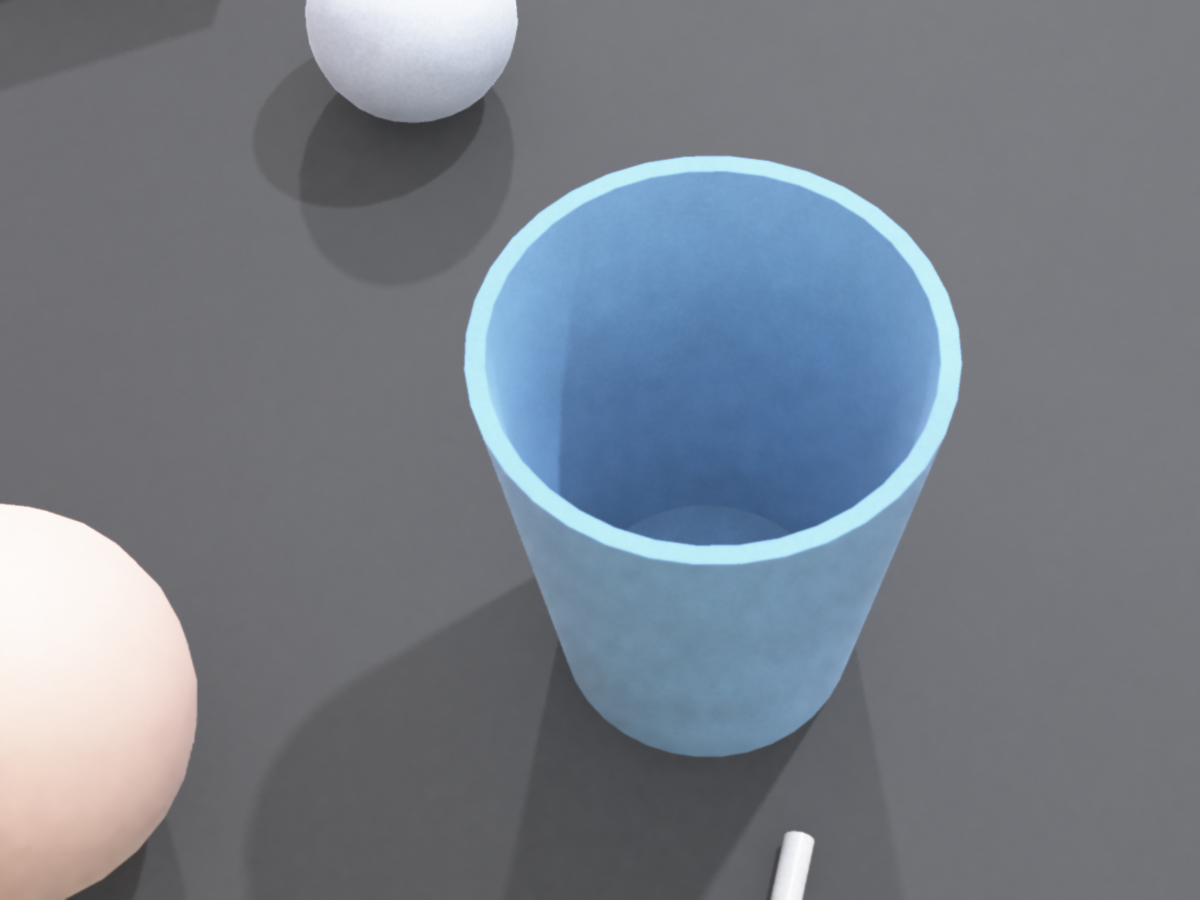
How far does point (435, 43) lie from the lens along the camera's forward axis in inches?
18.35

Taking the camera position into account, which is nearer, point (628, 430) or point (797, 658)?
point (797, 658)

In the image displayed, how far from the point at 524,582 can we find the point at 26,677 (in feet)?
0.351

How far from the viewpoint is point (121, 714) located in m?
0.369

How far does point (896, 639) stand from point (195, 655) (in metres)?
0.127

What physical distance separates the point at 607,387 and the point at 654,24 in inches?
5.14

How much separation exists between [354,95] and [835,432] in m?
0.132

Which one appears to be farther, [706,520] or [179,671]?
[706,520]

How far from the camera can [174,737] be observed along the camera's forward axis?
0.380 metres

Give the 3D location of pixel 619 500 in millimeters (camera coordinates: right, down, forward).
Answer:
(4, 9, 431)

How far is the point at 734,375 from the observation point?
413 millimetres

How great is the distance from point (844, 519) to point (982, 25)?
0.199 metres

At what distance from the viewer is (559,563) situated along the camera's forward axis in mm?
362

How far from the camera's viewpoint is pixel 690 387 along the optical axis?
0.416 m

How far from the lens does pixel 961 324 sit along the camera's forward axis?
46.6 cm

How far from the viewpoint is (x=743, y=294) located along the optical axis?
0.397 m

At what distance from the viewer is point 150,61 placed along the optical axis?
50.9 centimetres

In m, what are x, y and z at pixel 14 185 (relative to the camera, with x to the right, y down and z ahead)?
(-0.120, -0.054, 0.492)

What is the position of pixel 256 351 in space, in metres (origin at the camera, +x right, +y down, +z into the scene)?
(-0.067, -0.019, 0.468)

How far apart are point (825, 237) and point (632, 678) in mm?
78
